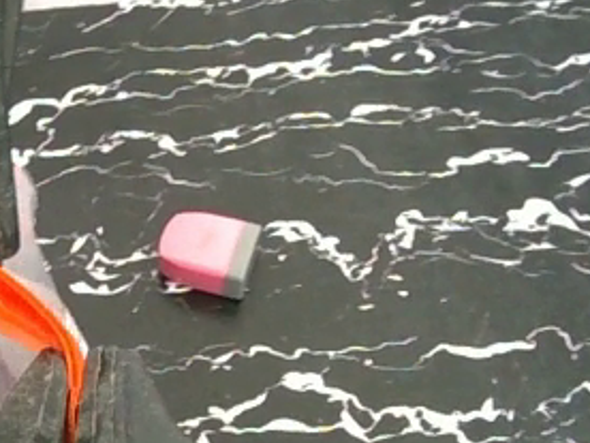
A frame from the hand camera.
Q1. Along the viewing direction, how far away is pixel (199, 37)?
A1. 68.0 cm

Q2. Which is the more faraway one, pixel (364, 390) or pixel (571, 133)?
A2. Pixel (571, 133)

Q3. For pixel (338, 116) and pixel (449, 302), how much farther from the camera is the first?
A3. 9.8 cm

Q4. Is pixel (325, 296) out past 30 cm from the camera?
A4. Yep

